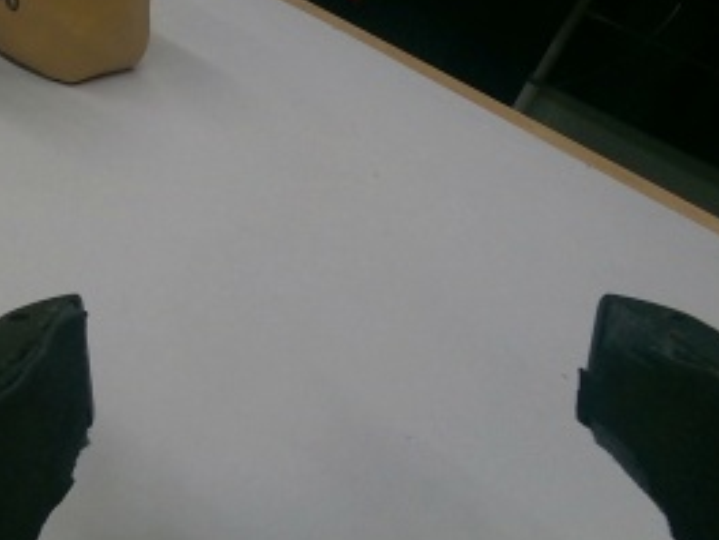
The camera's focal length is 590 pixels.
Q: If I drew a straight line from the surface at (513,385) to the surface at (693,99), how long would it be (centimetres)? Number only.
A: 161.0
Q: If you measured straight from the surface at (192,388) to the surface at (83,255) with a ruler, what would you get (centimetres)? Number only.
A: 5.8
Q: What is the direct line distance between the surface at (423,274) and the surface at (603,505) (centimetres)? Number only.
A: 9.8
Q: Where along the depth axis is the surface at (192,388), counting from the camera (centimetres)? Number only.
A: 15.4
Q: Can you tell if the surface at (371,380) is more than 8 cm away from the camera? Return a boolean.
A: true
